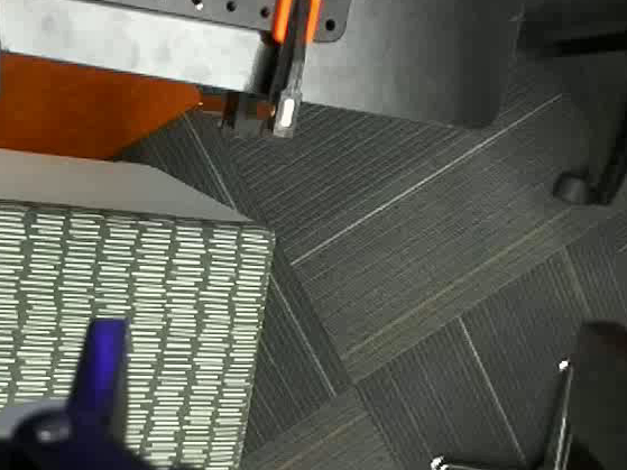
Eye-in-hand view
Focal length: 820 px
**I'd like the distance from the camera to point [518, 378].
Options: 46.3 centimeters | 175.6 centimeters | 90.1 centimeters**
175.6 centimeters

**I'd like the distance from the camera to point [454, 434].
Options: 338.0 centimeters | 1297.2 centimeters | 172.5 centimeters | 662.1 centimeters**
172.5 centimeters

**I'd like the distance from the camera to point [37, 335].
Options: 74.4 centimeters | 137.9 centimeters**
74.4 centimeters

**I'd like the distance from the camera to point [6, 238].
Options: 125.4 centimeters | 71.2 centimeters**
71.2 centimeters

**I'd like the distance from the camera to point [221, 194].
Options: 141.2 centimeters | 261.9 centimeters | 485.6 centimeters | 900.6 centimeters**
141.2 centimeters

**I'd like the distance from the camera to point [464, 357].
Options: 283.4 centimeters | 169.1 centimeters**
169.1 centimeters

